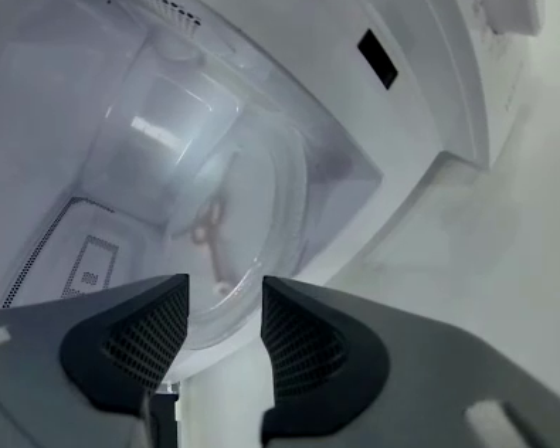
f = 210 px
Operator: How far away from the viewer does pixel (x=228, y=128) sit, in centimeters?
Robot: Looking through the camera, pixel (x=228, y=128) is about 29.7 cm away.
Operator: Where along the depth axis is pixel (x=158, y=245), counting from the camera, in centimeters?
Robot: Seen from the camera, pixel (x=158, y=245) lies at a depth of 33.8 cm.
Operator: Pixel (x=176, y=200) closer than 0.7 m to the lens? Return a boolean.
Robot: True
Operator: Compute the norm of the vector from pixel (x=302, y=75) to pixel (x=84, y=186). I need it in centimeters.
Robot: The direct distance between pixel (x=302, y=75) and pixel (x=84, y=186) works out to 37.1 cm.
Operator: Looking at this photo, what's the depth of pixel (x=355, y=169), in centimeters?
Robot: Looking through the camera, pixel (x=355, y=169) is about 11.9 cm away.
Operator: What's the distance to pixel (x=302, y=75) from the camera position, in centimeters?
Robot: The estimated depth of pixel (x=302, y=75) from the camera is 5.9 cm.
